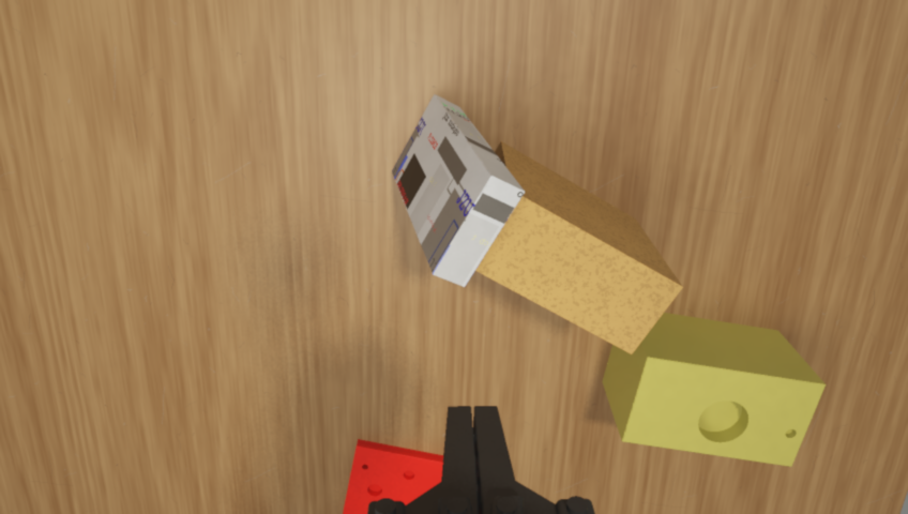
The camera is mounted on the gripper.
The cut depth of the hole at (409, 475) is 0.4 cm.
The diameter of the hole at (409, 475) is 0.8 cm.
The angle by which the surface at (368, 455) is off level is 1°.
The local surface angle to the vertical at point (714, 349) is 0°.
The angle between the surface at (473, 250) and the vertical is 73°.
